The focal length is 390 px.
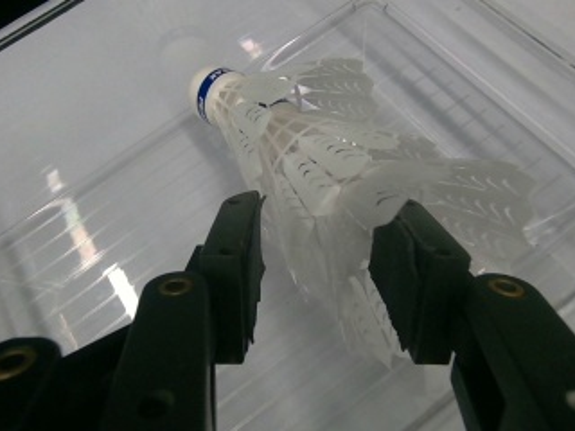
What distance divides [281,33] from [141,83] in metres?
0.08

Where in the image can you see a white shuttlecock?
(338,162)

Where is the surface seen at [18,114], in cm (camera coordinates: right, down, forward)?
(-14.9, -5.6, 21.4)

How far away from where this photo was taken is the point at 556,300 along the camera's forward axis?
0.15m

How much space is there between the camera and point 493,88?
182 millimetres

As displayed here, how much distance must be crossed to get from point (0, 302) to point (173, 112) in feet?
0.39

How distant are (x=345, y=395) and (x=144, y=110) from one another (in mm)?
166

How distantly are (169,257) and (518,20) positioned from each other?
0.20 metres

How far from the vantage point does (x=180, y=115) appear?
0.652 ft

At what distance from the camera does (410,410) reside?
0.14 meters

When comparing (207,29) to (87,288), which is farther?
(207,29)

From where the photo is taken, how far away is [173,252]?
0.565 feet

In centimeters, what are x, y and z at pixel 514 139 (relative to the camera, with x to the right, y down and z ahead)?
(10.1, -3.4, 17.2)

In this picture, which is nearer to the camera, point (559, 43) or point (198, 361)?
point (198, 361)

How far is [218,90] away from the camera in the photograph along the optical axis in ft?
0.53

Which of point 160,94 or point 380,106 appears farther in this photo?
point 160,94

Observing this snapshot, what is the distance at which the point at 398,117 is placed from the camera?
0.597 feet

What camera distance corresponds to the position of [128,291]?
169 mm
